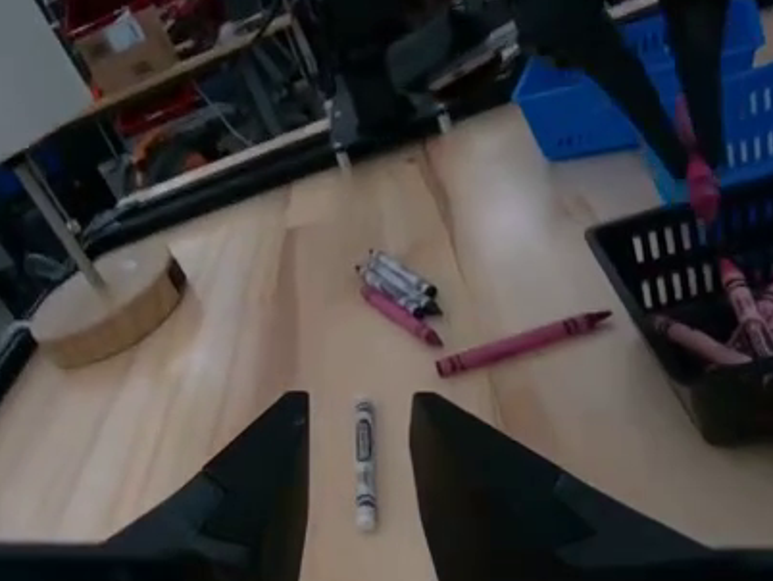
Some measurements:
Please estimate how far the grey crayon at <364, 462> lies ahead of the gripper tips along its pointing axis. roughly 16.4 cm
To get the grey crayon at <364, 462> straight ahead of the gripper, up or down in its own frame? down
